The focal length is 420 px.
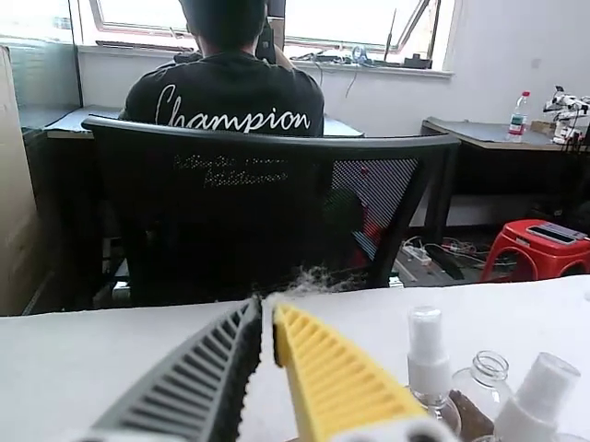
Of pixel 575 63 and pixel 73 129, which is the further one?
pixel 575 63

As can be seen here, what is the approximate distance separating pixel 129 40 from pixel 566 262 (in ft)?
7.480

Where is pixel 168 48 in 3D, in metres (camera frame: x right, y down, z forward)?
(-0.678, -0.921, 2.208)

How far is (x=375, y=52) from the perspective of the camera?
232.2 cm

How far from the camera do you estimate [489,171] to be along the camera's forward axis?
242.9 cm

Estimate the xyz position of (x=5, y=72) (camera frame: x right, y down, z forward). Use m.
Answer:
(-0.928, -0.478, 1.321)

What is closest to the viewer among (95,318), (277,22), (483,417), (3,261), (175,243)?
(483,417)

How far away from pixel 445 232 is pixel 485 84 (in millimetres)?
884

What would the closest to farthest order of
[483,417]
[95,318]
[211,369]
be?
[211,369] → [483,417] → [95,318]

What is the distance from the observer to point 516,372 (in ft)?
1.349

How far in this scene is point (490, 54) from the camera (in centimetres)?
233.6

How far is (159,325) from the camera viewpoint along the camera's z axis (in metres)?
0.472

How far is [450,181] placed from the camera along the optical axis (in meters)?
2.386

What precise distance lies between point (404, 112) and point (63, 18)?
1782mm

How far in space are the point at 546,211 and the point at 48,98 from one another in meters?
2.598

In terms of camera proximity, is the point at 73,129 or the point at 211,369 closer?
the point at 211,369

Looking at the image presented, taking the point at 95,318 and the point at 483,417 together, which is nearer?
the point at 483,417

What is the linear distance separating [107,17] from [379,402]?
8.225 ft

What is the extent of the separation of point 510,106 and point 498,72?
0.222 metres

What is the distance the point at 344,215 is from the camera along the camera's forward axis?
710 mm

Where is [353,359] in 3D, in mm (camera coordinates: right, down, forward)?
(14, 35, 105)

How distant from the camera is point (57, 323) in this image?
476mm

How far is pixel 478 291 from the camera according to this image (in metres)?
0.545
